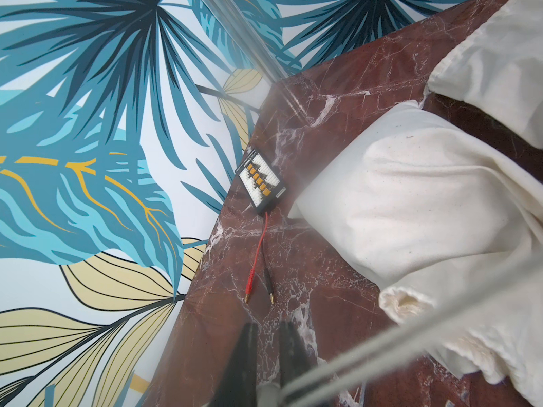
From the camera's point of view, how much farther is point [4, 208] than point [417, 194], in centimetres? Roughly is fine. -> 10
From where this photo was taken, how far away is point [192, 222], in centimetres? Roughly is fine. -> 47
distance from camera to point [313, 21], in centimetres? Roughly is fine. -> 47
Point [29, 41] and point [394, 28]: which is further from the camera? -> point [394, 28]
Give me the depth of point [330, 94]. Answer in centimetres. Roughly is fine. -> 42
